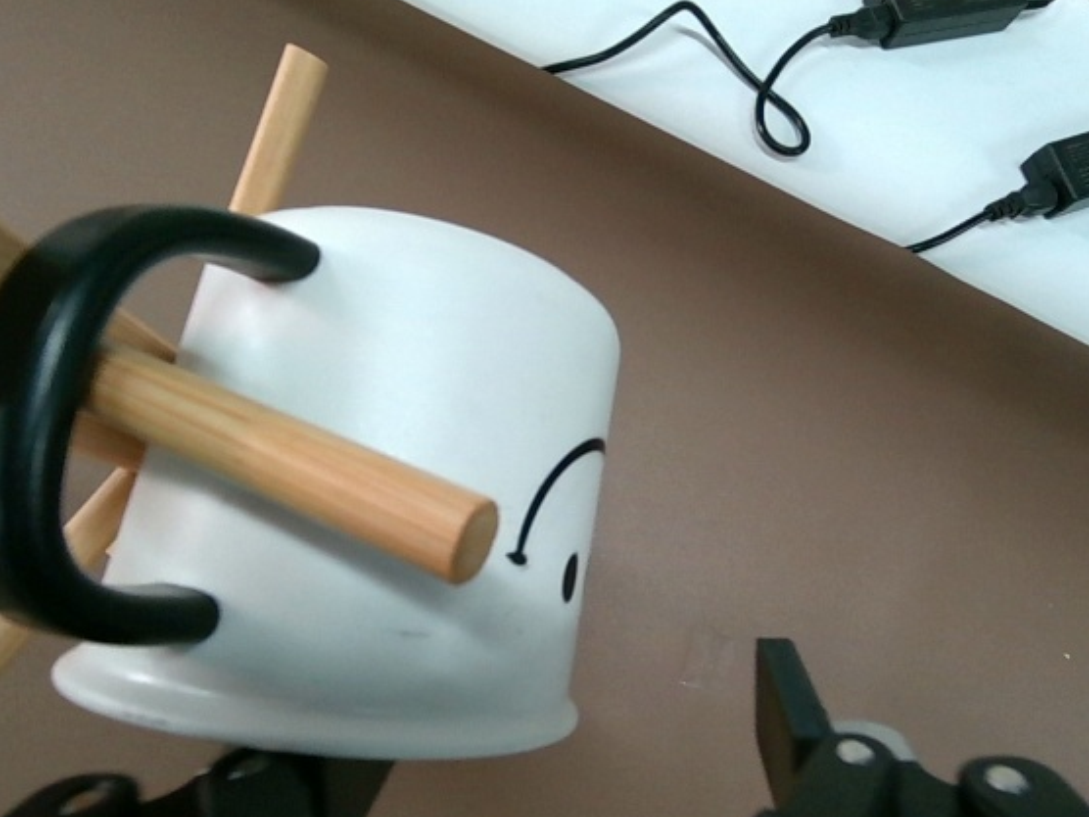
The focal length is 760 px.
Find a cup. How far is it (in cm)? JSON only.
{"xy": [433, 345], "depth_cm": 12.9}
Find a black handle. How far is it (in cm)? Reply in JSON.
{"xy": [59, 296], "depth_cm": 9.0}
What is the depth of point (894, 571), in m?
0.435
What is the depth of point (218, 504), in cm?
11.7
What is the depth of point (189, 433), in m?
0.090
